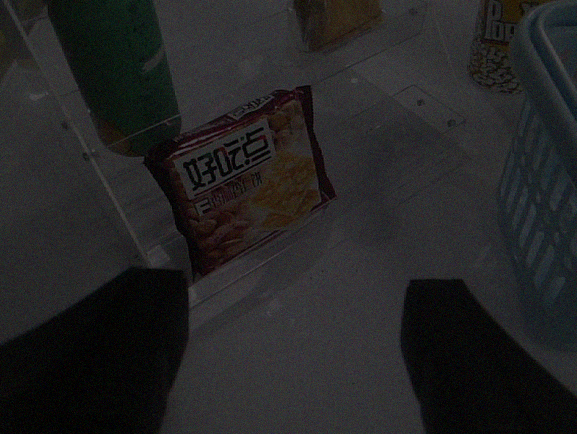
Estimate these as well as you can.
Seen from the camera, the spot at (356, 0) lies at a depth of 0.440 meters.
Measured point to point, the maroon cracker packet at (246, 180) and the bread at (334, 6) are 0.174 meters apart.
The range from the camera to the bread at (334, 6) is 0.428 meters.
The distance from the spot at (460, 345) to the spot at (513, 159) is 0.367 meters.
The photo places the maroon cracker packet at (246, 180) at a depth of 0.396 meters.
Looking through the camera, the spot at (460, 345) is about 0.088 meters away.
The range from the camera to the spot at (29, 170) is 0.528 meters.
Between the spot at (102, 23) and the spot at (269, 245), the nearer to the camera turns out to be the spot at (102, 23).
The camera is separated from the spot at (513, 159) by 0.412 meters.
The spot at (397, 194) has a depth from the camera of 0.495 meters.
